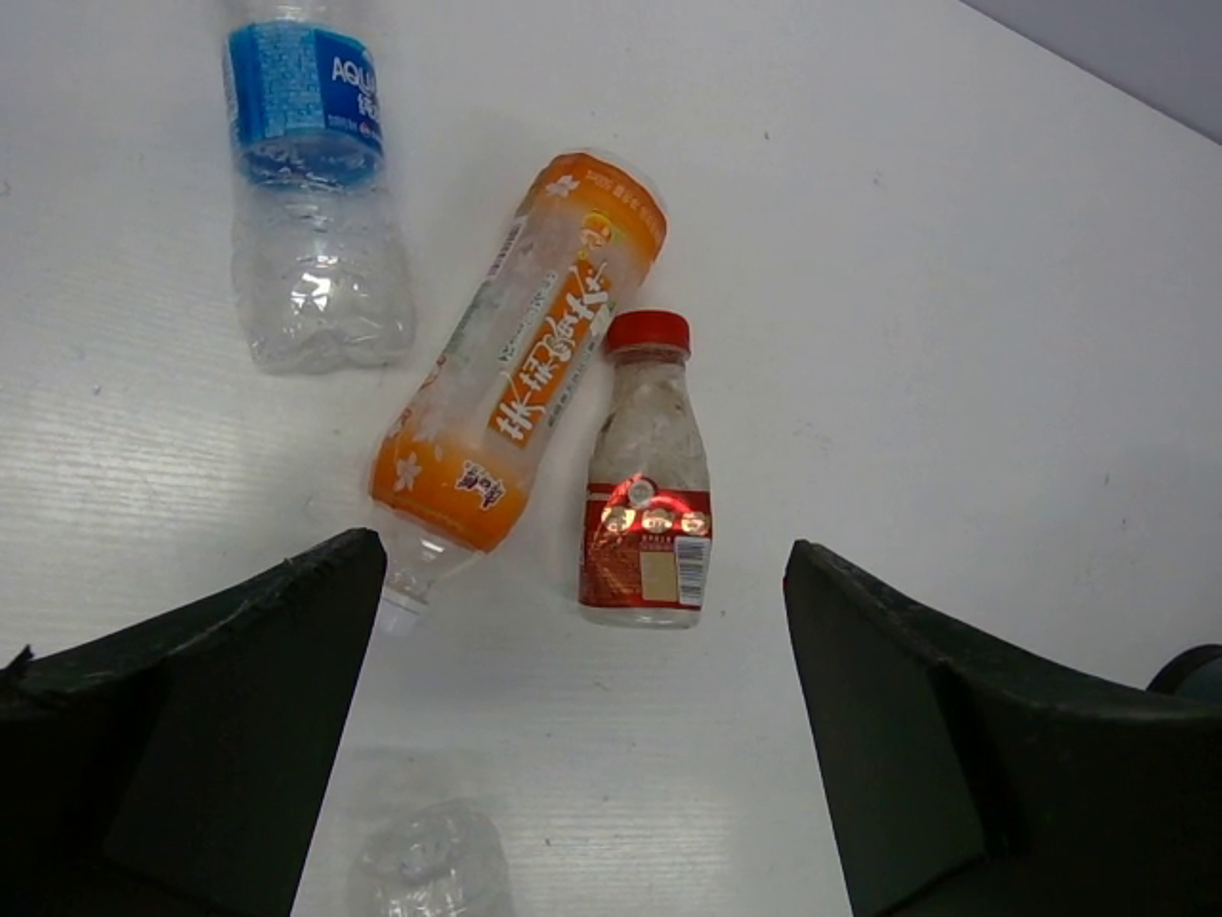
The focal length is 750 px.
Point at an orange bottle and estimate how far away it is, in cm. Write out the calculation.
Pixel: (520, 373)
Edges: (384, 594), (629, 173)
Apparent size = √((629 − 384)² + (594 − 173)²) = 487 px
True size ≈ 19.8 cm
Distance = focal length × true size / apparent size = 750 × 19.8 / 487 = 30.5 cm
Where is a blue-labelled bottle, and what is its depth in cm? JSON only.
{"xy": [308, 172], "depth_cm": 29.3}
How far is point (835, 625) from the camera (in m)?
0.116
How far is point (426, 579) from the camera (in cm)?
29.7
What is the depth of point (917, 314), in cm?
46.2
